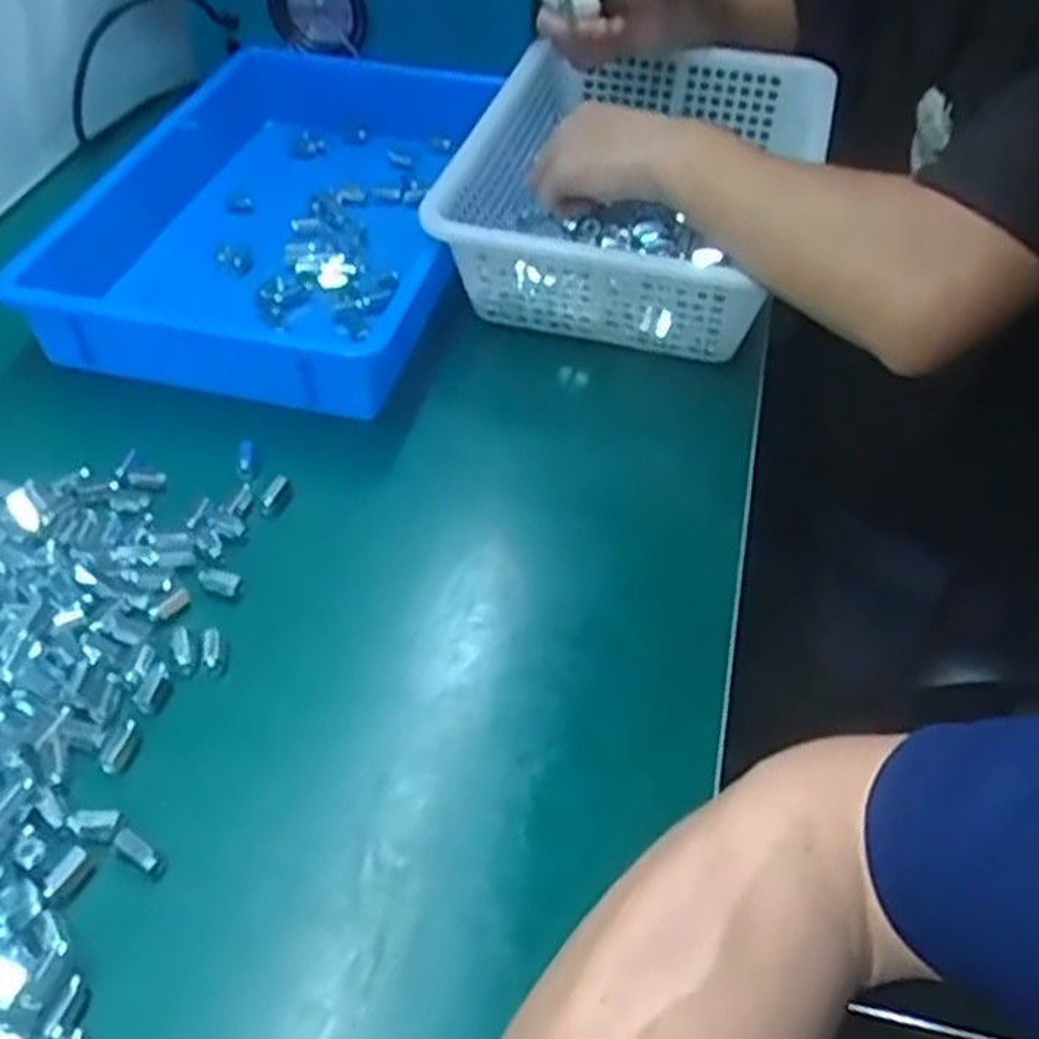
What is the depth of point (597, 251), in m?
0.66
